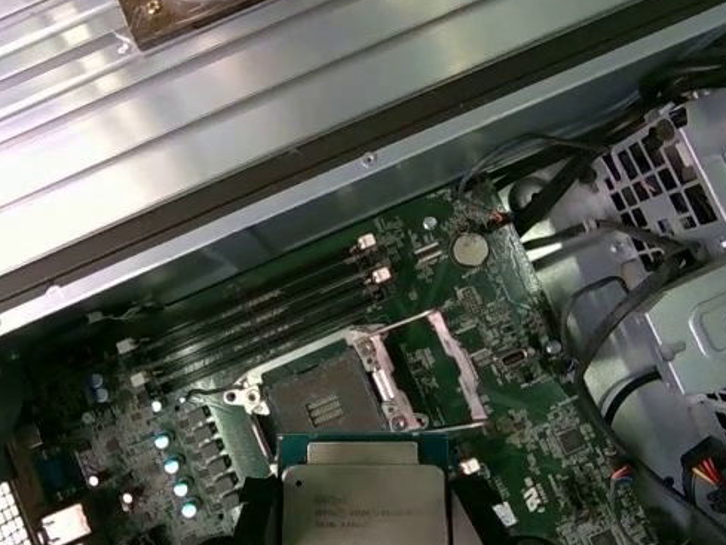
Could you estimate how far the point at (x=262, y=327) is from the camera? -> Its depth is about 33.8cm.
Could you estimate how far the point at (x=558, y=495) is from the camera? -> Its depth is about 33.7cm.
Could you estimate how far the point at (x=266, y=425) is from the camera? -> Its depth is about 33.3cm.
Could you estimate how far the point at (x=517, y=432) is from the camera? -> Its depth is about 33.9cm.
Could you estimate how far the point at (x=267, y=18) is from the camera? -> Its depth is about 38.1cm.
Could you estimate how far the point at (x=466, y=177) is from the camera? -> Its depth is about 31.9cm.
